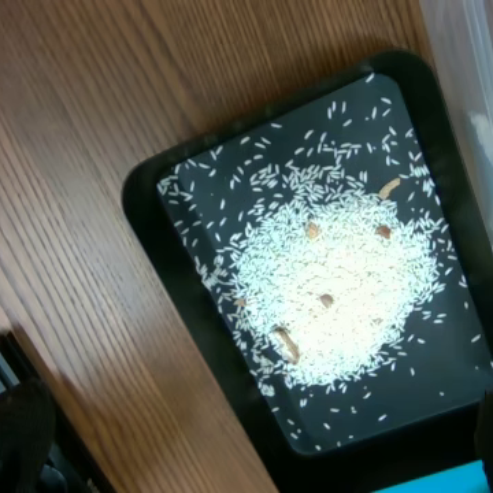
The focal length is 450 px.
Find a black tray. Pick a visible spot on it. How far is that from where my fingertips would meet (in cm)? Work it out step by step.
Where the fingertips would meet: at (262, 405), depth ≈ 9.5 cm
Black tray: at (437, 395), depth ≈ 33.3 cm
Forward = object depth - fingertip depth = 33.3 - 9.5 = 23.8 cm
Right of the fingertips ≈ 12.9 cm
Down from the fingertips ≈ 7.7 cm
Distance = √(forward² + right² + down²) = √(23.8² + 12.9² + 7.7²) = 28.1 cm
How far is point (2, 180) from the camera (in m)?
0.301
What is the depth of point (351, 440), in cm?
34.9
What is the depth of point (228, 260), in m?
0.307
